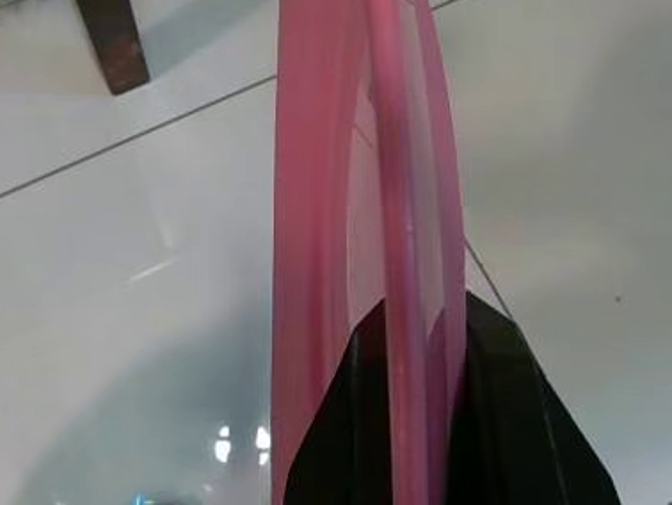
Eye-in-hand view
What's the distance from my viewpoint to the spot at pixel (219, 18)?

roughly 76.9 cm

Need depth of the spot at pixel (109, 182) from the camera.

roughly 72.4 cm

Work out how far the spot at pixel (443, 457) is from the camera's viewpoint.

roughly 7.4 cm

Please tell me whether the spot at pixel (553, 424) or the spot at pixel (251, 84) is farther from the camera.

the spot at pixel (251, 84)

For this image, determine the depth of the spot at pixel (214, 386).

roughly 69.7 cm

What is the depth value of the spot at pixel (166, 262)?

roughly 71.5 cm

